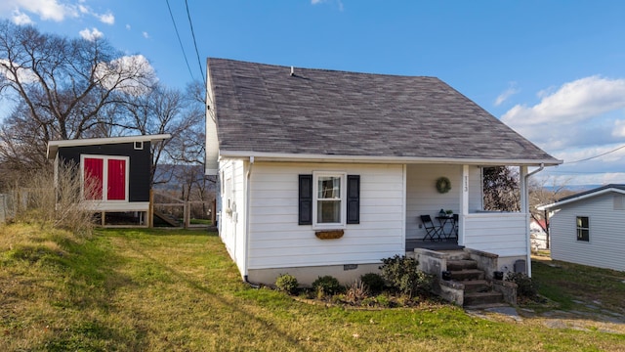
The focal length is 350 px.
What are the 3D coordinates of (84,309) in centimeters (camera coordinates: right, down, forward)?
(-312, 183, 482)

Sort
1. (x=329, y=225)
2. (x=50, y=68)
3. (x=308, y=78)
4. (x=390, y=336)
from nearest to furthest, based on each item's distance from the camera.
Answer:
(x=390, y=336) → (x=329, y=225) → (x=308, y=78) → (x=50, y=68)

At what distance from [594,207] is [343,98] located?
14612 mm

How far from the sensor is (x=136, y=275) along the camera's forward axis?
7004 mm

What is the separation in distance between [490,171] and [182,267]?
12677 mm

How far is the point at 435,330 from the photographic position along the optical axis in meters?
5.15

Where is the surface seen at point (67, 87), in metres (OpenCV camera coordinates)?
(-17.09, -6.18, 24.59)

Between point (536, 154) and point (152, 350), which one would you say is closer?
point (152, 350)

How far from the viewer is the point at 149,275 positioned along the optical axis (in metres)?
7.09

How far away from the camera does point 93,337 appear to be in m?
4.02

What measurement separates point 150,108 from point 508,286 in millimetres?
27331

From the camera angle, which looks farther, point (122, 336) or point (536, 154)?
point (536, 154)

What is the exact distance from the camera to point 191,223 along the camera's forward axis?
18.6m

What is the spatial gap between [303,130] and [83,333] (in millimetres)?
5175

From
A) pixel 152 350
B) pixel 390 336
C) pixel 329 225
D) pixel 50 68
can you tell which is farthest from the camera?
pixel 50 68

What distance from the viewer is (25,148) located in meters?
22.4

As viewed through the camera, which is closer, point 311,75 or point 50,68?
point 311,75

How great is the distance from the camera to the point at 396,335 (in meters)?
4.85

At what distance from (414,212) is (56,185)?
414 inches

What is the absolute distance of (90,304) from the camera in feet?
16.6

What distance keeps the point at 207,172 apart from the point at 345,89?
808 cm

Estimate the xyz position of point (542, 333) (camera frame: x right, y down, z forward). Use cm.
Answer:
(345, 237, 528)

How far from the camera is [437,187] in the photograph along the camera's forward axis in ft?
32.3
